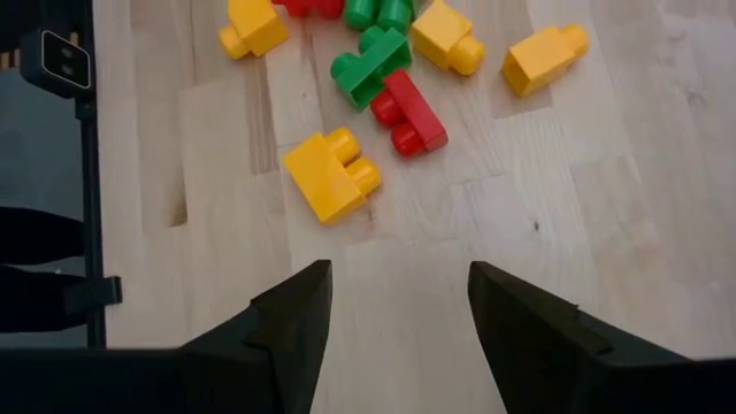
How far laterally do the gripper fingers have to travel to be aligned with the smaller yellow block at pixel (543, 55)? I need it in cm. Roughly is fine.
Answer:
12 cm to the right to line up with the smaller yellow block at pixel (543, 55).
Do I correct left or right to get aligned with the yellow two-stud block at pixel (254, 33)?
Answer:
Should be left.
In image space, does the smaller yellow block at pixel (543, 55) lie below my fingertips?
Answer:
No.
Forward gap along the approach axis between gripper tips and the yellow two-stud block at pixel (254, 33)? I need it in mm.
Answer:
259 mm along the approach axis.
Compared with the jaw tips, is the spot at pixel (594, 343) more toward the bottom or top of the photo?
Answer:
The spot at pixel (594, 343) is nearer the bottom of the photo than the jaw tips.
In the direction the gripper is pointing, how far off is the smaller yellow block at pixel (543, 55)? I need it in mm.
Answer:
The smaller yellow block at pixel (543, 55) is 199 mm ahead.
